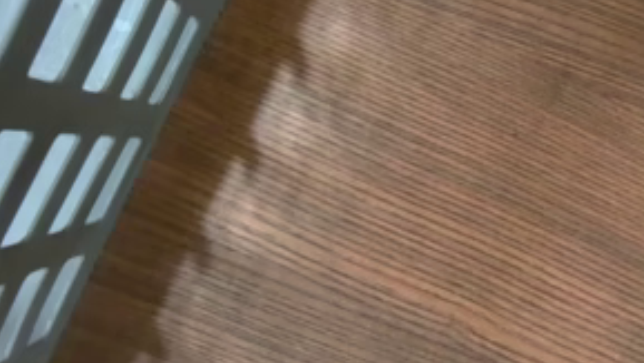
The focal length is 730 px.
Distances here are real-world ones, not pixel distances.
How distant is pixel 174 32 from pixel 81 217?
2.14 inches

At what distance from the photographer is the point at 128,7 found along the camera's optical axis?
16.4 cm

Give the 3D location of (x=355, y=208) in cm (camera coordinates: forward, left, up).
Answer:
(25.3, -1.2, -0.9)

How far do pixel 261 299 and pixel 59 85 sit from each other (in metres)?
0.125

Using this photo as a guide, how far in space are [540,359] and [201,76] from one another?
15.3 cm

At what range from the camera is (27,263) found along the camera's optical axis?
18.6cm

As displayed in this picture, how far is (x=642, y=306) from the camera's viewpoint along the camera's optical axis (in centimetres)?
23.5

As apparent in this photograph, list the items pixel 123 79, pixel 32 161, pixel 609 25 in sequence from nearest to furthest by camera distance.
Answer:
pixel 32 161 < pixel 123 79 < pixel 609 25

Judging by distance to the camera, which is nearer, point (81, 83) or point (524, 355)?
point (81, 83)

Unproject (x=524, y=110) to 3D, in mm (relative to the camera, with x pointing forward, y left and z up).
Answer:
(244, -70, 25)

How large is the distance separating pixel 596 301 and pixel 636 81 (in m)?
0.078

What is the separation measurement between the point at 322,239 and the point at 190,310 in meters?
0.051

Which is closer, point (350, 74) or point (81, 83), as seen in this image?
point (81, 83)

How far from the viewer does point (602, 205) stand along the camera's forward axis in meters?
0.238

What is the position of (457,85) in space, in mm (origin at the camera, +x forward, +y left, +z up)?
(248, -47, 33)

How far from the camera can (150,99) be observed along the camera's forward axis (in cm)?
21.1

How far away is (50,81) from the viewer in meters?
0.148

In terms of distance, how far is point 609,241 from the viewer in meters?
0.237

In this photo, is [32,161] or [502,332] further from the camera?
[502,332]

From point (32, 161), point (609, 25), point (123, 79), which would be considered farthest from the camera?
point (609, 25)

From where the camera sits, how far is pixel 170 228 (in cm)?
26.4

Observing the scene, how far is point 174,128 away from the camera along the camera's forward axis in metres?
0.265

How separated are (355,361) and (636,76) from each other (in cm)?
13.9
